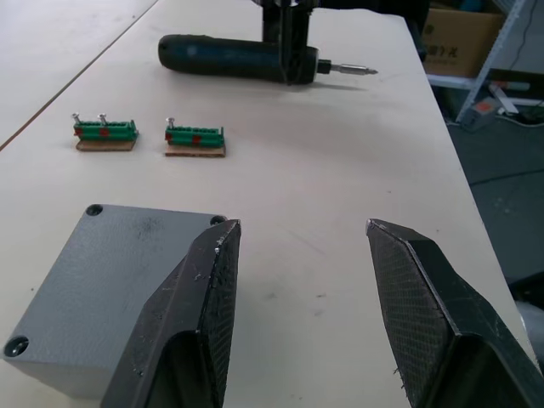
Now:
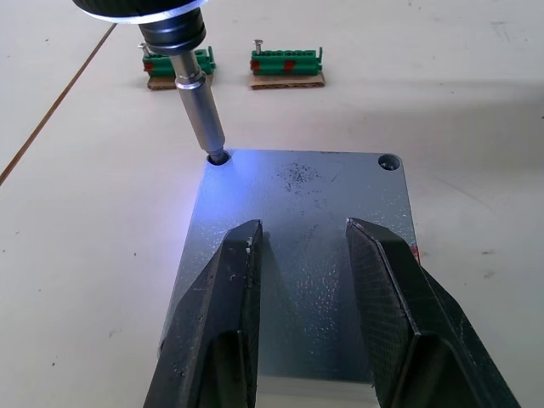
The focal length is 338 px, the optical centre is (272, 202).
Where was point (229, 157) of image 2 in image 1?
[101, 210]
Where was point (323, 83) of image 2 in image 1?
[224, 155]
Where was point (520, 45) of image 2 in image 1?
[386, 134]
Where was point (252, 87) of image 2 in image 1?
[165, 154]
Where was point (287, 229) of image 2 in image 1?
[129, 266]
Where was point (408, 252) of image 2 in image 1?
on the gripper
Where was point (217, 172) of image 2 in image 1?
[89, 221]
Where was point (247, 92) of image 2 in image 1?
[160, 158]
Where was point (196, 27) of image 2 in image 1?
moved
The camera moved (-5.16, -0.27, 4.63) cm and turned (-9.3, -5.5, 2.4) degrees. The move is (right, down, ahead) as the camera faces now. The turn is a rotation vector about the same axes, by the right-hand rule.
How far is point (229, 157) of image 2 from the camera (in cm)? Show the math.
Match in image 1: (101, 210)
Lens distortion: small
Corrected for the turn = (101, 210) rotated by (9.3, 5.5, -2.4) degrees = (138, 162)
Parallax in x = 138 - 229 = -91 px
Pixels from centre = 138 - 272 = -134 px
Depth = (focal length * move right - pixels from centre * move ahead) / parallax = (338 * (-5.16) - (-134) * 4.63) / (-91) = (-1744.08 - (-620.42)) / (-91) = -1123.66 / (-91) = 12.3 cm
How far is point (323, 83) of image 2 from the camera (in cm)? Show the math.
Match in image 1: (224, 155)
Lens distortion: small
Corrected for the turn = (224, 155) rotated by (9.3, 5.5, -2.4) degrees = (253, 99)
Parallax in x = 253 - 323 = -70 px
Pixels from centre = 253 - 272 = -19 px
Depth = (focal length * move right - pixels from centre * move ahead) / parallax = (338 * (-5.16) - (-19) * 4.63) / (-70) = (-1744.08 - (-87.97)) / (-70) = -1656.11 / (-70) = 23.7 cm
